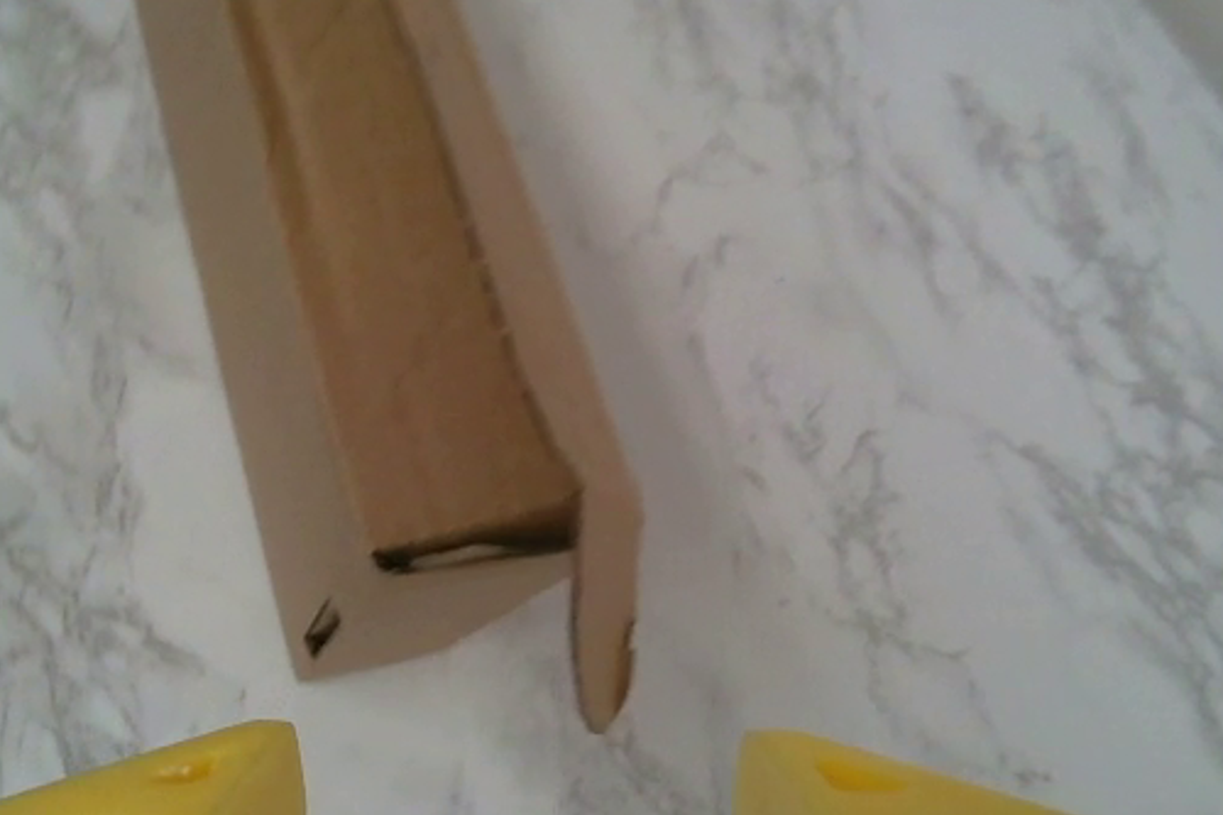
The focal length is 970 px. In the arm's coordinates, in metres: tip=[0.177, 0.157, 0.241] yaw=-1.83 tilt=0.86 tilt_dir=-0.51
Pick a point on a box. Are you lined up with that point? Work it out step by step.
Box: pixel (436, 473)
Where the gripper would land if it went straight down: (318, 794)
Gap right in the picture ≈ 0.002 m
Gap up in the picture ≈ 0.051 m
Picture right, in the arm's axes = (cos(yaw), sin(yaw)) = (cos(-1.83), sin(-1.83)) = (-0.256, -0.967)
Picture up, in the arm's axes = (-sin(yaw), cos(yaw)) = (0.967, -0.256)
Move = gap right × picture right + gap up × picture up = 0.002 × (-0.256, -0.967) + 0.051 × (0.967, -0.256) = (0.049, -0.015) m
Target = tip + move = (0.177, 0.157) + (0.049, -0.015) = (0.226, 0.142) m
Length of the move = √(0.049² + (-0.015)²) = 0.051 m
Lined up (within 0.02 m)? 0.051 ≥ 0.02, so no
